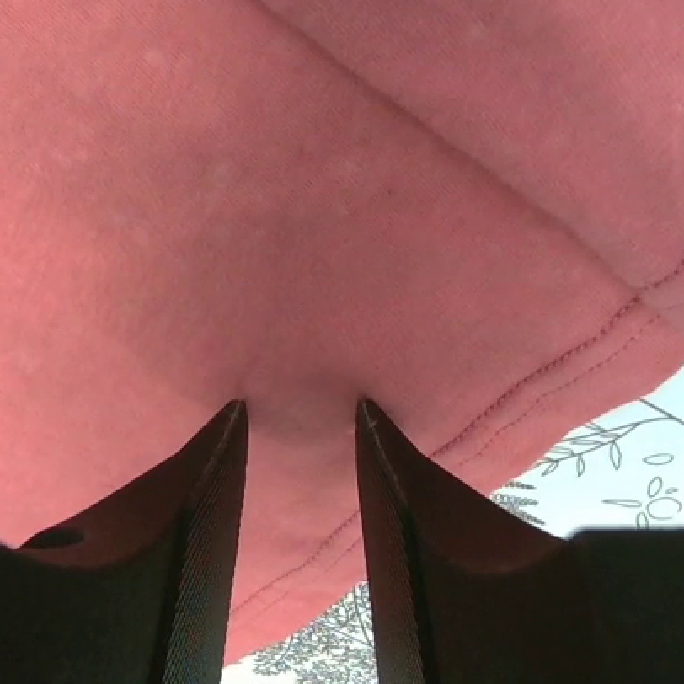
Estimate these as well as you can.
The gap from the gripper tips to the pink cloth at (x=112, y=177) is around 6.4 cm.
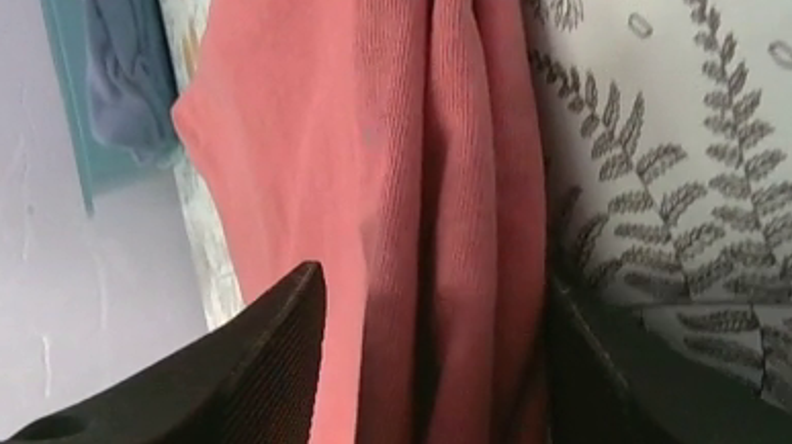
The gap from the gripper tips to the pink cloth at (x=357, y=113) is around 3.4 cm.
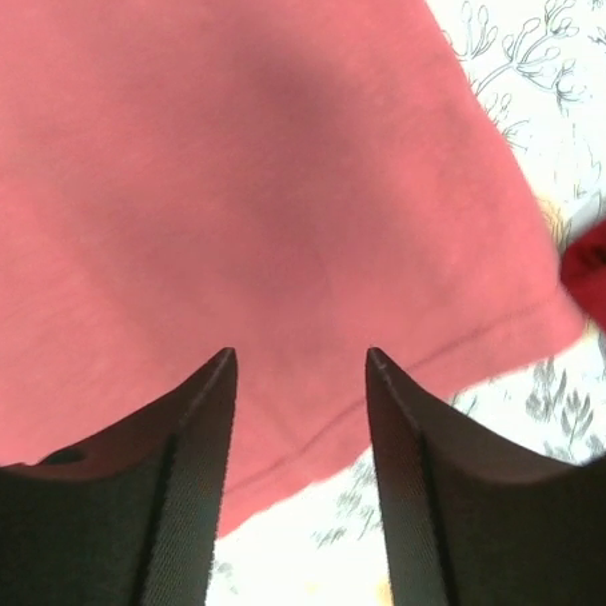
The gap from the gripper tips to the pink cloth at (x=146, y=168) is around 7.6 cm.
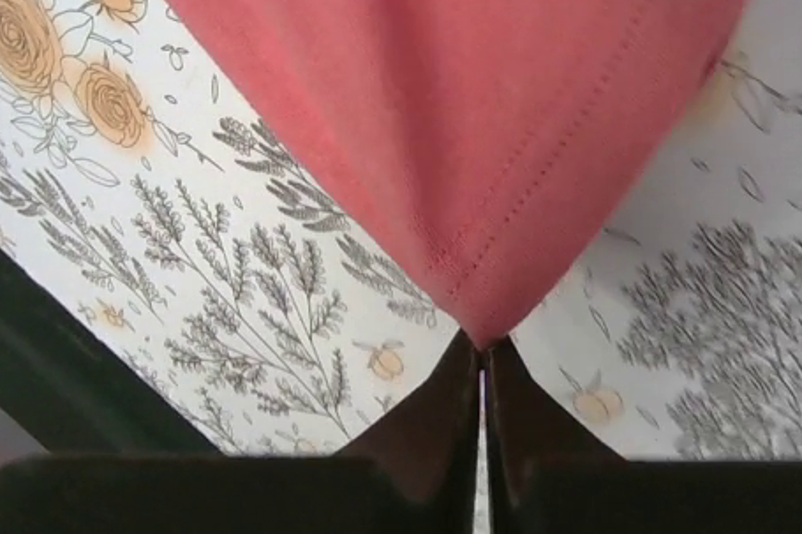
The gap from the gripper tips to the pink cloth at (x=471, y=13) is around 7.0 cm.
